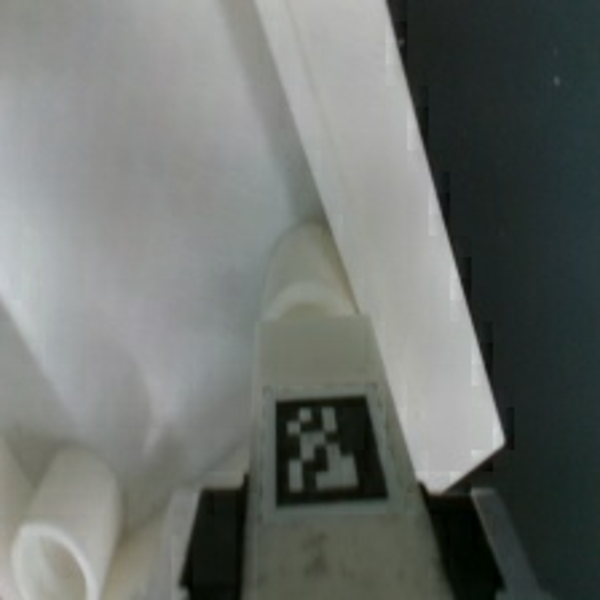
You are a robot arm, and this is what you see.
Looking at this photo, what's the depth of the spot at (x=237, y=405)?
171 mm

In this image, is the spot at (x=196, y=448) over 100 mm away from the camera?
yes

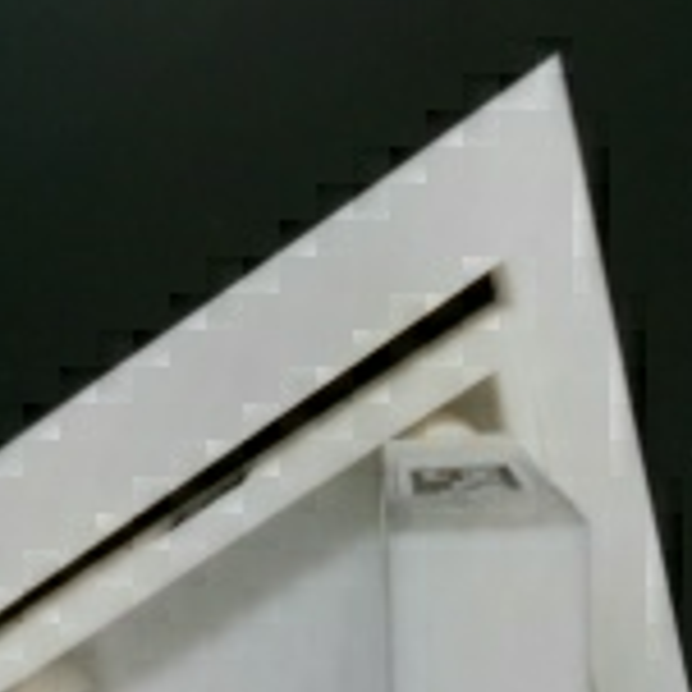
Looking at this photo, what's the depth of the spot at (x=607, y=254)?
194 mm

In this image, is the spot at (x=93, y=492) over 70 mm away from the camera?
yes

